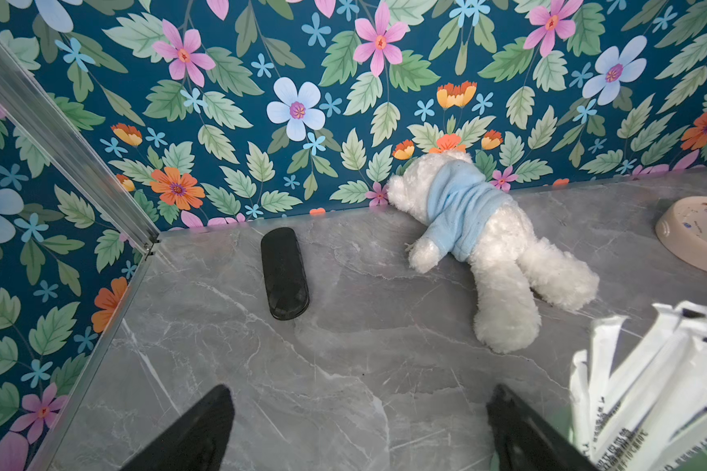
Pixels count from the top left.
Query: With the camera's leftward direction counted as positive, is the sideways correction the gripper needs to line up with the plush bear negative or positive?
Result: negative
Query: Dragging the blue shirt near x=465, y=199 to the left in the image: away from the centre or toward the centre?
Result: toward the centre
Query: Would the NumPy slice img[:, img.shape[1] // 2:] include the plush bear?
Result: yes
